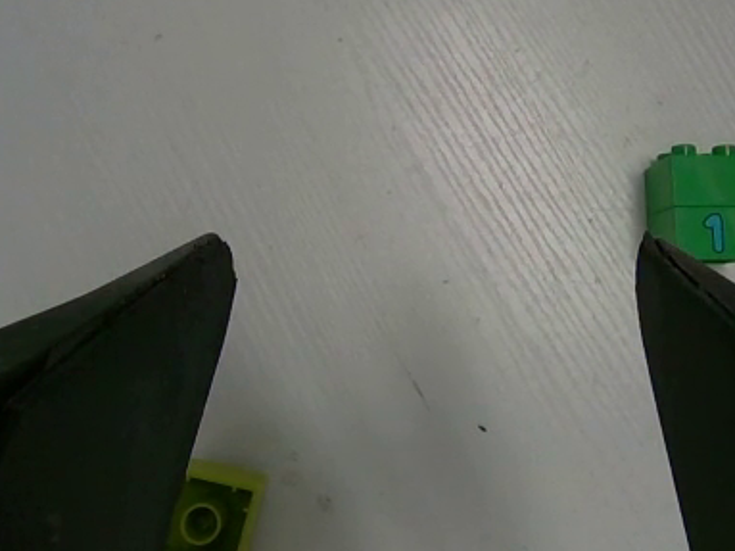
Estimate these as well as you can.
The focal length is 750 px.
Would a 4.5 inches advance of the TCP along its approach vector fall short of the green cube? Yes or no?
No.
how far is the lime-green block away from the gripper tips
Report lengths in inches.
6.6
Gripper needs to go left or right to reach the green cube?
right
